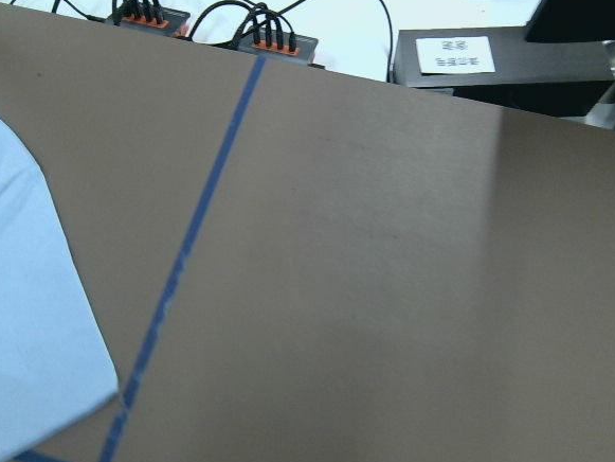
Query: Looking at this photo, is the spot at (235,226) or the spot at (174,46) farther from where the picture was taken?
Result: the spot at (174,46)
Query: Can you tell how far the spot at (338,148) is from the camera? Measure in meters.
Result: 0.462 m
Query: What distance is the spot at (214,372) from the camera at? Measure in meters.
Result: 0.392 m
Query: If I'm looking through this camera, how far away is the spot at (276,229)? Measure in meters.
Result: 0.434 m
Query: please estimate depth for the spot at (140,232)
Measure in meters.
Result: 0.438 m
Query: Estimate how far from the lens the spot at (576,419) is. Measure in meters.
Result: 0.370 m
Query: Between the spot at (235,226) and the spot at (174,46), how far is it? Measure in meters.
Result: 0.218 m
